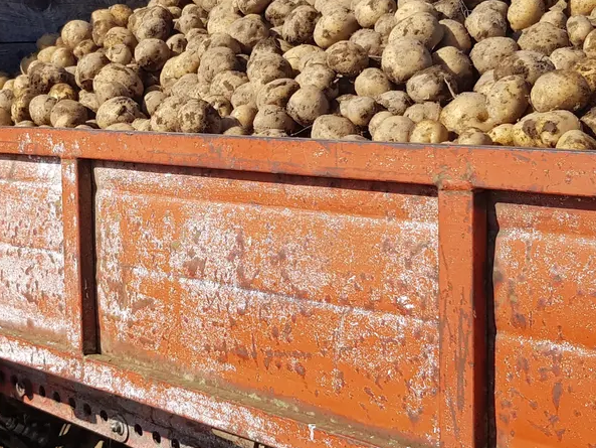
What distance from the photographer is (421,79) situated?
2.76 metres

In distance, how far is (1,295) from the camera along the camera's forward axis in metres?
2.57

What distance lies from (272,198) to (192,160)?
195 millimetres

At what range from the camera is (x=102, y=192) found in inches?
91.2

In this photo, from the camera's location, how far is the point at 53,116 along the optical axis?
2.95 m

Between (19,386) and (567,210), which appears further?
(19,386)

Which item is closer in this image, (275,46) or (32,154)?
(32,154)

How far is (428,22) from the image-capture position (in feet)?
9.54

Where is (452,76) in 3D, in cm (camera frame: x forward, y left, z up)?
(283, -41, 40)

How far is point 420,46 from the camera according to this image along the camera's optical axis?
2829 mm

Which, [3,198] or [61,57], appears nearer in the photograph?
[3,198]

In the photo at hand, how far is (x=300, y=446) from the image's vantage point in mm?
1962

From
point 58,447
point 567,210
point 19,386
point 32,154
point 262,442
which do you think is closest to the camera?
point 567,210

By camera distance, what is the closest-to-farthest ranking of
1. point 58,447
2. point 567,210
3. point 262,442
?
1. point 567,210
2. point 262,442
3. point 58,447

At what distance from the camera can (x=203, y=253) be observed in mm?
2123

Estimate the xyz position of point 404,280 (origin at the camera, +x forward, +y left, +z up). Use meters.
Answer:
(1.82, -0.18, -0.09)

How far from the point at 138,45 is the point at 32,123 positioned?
481 millimetres

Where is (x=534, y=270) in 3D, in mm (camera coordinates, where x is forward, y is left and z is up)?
(1683, -365, -70)

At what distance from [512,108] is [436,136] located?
0.19 m

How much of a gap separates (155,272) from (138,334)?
0.16 meters

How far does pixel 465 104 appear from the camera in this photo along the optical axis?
8.40ft

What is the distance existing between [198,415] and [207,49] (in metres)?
1.39

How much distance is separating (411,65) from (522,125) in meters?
0.51
